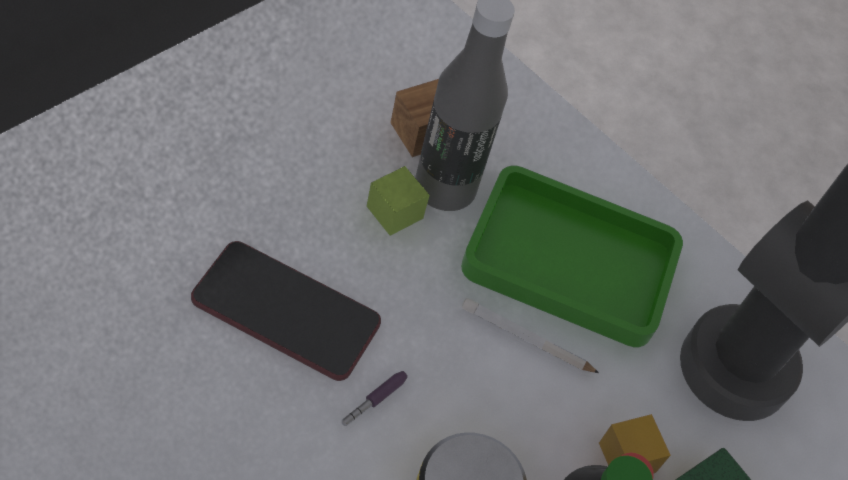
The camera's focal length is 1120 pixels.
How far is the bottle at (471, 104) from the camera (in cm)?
95.8
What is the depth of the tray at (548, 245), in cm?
100.4
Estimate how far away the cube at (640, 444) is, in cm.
91.5
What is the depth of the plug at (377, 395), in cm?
93.8
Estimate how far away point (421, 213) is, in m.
1.014
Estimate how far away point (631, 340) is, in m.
0.975
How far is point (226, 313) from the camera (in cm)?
93.1
